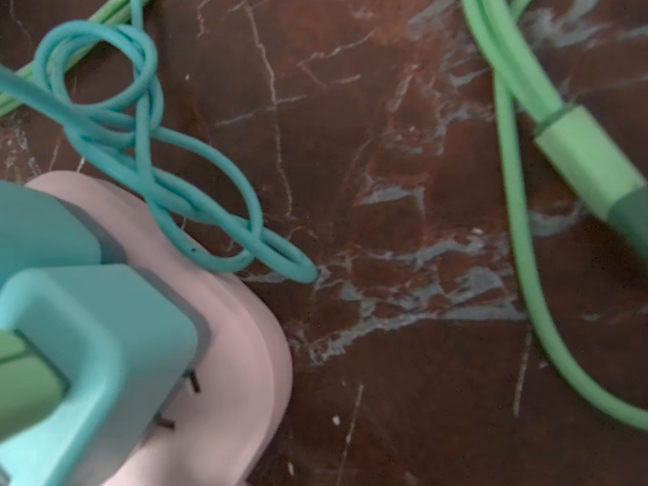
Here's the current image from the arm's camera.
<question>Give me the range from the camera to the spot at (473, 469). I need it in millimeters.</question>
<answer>Roughly 124 millimeters.</answer>
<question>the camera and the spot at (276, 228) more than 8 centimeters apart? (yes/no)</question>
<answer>Yes.</answer>
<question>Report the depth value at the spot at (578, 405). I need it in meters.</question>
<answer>Roughly 0.123 meters.</answer>
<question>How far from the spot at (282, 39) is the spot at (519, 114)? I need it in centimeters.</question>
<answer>Roughly 6.6 centimeters.</answer>
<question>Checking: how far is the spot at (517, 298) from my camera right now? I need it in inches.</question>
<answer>Roughly 5.0 inches.</answer>
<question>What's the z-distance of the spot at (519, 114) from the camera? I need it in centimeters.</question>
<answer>Roughly 13.0 centimeters.</answer>
